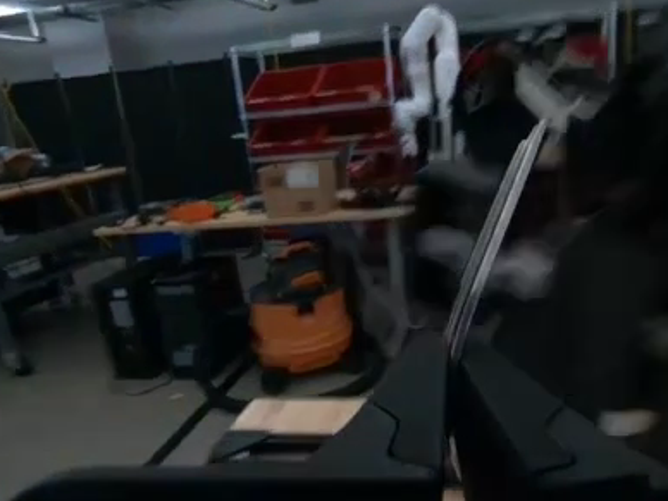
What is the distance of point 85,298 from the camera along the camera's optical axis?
408.6cm

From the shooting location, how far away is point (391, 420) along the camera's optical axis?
0.068 metres

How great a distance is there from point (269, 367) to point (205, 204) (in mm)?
986

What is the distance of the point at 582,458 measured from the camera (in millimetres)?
57

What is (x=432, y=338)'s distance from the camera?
0.331ft

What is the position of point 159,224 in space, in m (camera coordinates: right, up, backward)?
(-0.858, 0.126, -2.917)

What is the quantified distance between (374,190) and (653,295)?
2742 millimetres

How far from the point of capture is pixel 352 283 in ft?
9.249

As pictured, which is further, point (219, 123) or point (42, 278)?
point (219, 123)

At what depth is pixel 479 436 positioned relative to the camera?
7.7 cm

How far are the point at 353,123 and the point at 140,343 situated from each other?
1909 mm

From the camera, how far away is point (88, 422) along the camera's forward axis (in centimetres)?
258.9

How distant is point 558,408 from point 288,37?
4952 millimetres

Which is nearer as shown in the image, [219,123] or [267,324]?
[267,324]

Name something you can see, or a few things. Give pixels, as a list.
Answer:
- slim metal shaft (491, 238)

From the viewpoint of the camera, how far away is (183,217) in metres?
2.931

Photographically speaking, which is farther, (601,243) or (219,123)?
(219,123)

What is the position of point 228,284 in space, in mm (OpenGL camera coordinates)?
(-537, -181, -2986)
